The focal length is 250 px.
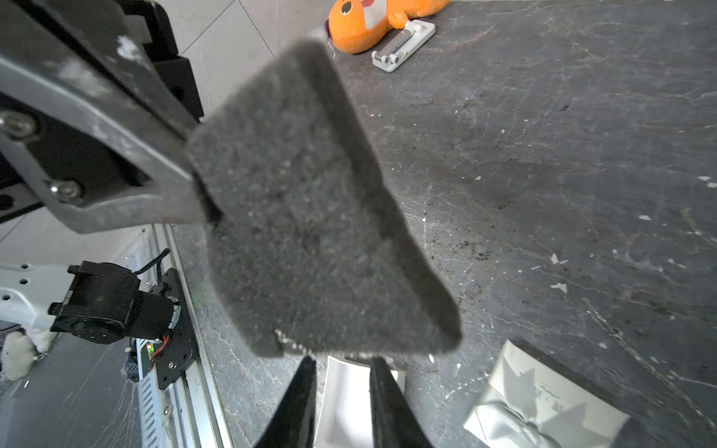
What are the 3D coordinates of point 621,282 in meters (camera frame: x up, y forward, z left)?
(-0.045, 0.207, -0.229)

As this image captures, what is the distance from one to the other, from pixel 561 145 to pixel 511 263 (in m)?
0.139

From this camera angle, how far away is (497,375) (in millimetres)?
202

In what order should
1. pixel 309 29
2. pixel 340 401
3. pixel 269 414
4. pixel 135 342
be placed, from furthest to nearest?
pixel 309 29 > pixel 135 342 > pixel 269 414 > pixel 340 401

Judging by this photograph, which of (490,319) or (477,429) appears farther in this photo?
(490,319)

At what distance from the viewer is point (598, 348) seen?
0.649 feet

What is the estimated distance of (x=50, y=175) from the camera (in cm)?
6.8

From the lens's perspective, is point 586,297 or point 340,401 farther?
point 340,401

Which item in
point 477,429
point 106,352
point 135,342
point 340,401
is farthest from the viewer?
point 106,352

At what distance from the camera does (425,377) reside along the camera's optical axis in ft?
0.783

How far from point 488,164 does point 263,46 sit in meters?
0.569

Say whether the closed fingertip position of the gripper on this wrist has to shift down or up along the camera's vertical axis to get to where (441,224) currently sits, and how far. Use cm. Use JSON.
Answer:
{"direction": "up", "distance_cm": 5.1}

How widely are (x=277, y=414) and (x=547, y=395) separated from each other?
0.215 meters

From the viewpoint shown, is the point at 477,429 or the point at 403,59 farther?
the point at 403,59

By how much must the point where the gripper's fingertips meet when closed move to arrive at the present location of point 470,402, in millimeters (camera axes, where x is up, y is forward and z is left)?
(-93, 123, -104)

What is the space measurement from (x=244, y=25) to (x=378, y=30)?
304mm

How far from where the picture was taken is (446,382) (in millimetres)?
230

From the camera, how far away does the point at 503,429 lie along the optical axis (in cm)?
18.4

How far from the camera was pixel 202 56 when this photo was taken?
0.541 meters

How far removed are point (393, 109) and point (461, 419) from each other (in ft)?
1.276

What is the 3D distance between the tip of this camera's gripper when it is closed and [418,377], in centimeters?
18.2

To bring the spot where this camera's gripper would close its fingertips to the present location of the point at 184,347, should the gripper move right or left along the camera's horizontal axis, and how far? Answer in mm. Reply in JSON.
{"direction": "left", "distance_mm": 248}

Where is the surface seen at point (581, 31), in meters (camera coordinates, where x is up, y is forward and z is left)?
(0.231, 0.322, -0.304)

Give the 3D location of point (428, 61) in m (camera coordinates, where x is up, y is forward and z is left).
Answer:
(0.259, 0.427, -0.141)

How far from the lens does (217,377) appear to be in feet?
1.123

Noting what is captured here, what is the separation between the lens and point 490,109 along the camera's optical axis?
1.091 ft

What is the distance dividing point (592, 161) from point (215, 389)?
507 millimetres
